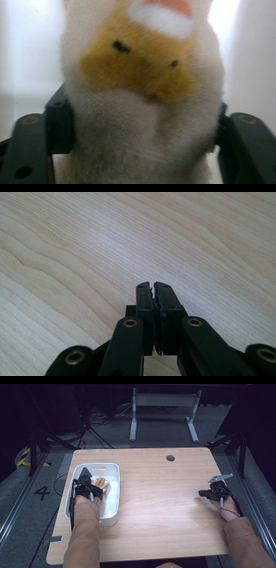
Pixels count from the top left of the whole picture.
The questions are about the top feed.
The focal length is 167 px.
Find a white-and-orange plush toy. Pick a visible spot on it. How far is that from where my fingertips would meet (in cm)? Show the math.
Where the fingertips would meet: at (131, 101), depth: about 11.2 cm
White-and-orange plush toy: at (145, 95), depth: about 7.3 cm
Forward = object depth - fingertip depth = 7.3 - 11.2 = -3.9 cm
Right of the fingertips: about 0.3 cm
Down from the fingertips: about -0.5 cm
Distance = sqrt(forward^2 + right^2 + down^2) = sqrt((-3.9)^2 + 0.3^2 + (-0.5)^2) = 3.9 cm
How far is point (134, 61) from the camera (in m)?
0.068
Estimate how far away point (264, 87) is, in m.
0.162
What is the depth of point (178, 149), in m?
0.071
